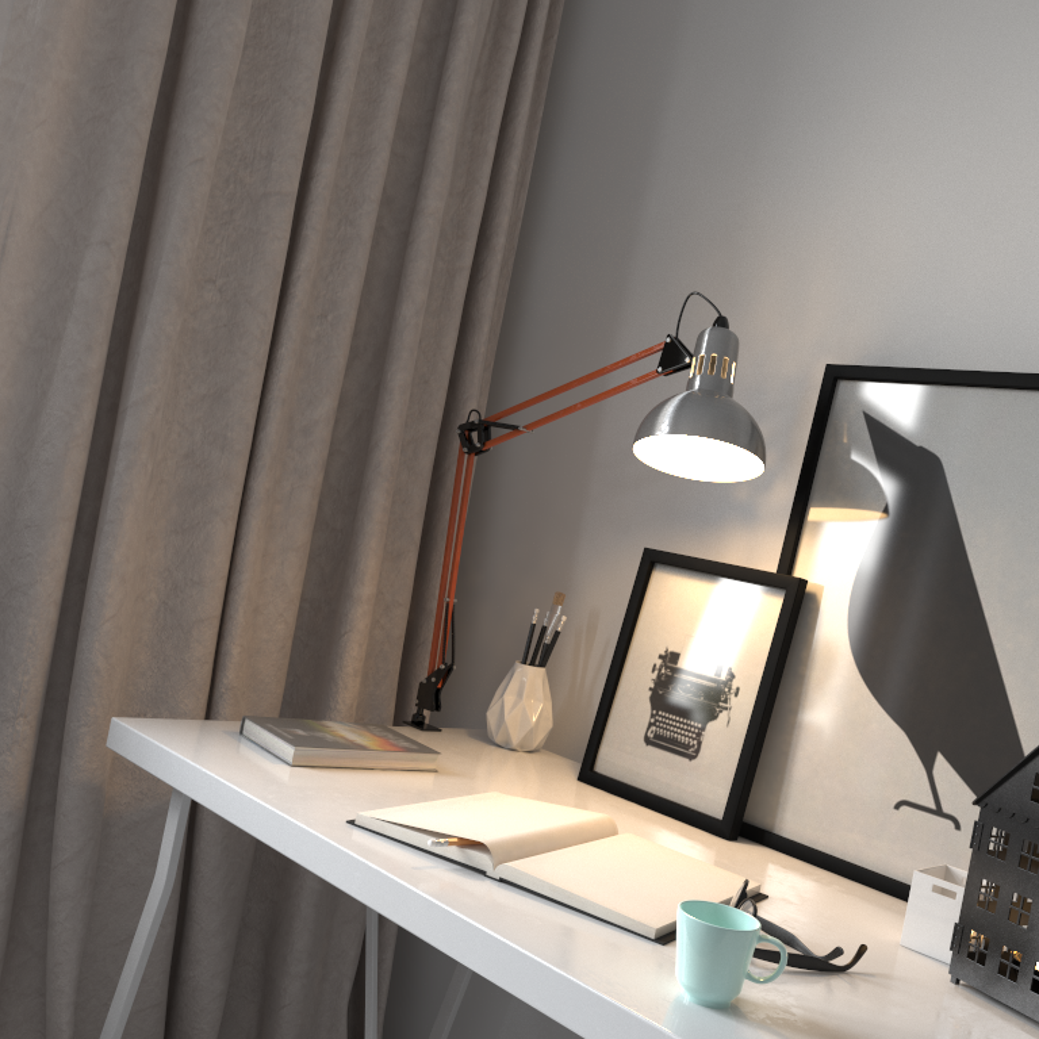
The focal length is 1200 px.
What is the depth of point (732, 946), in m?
0.880
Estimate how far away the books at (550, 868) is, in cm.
120.9
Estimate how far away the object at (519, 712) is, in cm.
180.3
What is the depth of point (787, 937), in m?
1.034
